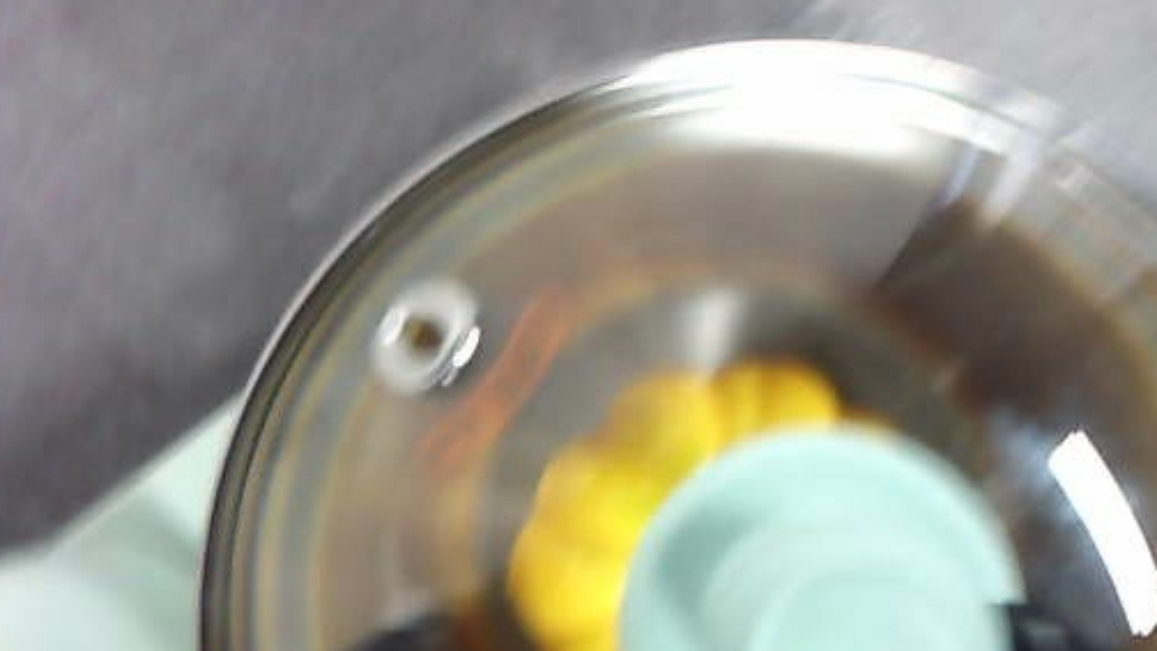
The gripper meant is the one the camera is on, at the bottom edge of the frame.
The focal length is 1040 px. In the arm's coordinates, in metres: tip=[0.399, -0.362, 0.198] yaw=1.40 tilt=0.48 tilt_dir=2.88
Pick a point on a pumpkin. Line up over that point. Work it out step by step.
Pumpkin: at (573, 537)
Going straight down, the gripper lands at: (731, 638)
Offset right in the picture ≈ -0.023 m
Offset up in the picture ≈ 0.011 m
Picture right, in the arm's axes = (cos(yaw), sin(yaw)) = (cos(1.40), sin(1.40)) = (0.170, 0.985)
Picture up, in the arm's axes = (-sin(yaw), cos(yaw)) = (-0.985, 0.170)
Move = offset right × picture right + offset up × picture up = -0.023 × (0.170, 0.985) + 0.011 × (-0.985, 0.170) = (-0.015, -0.021) m
Goal = tip + move = (0.399, -0.362) + (-0.015, -0.021) = (0.384, -0.383) m
Distance to move = √((-0.015)² + (-0.021)²) = 0.026 m
Lined up before the move (within 0.02 m)? 0.026 ≥ 0.02, so no
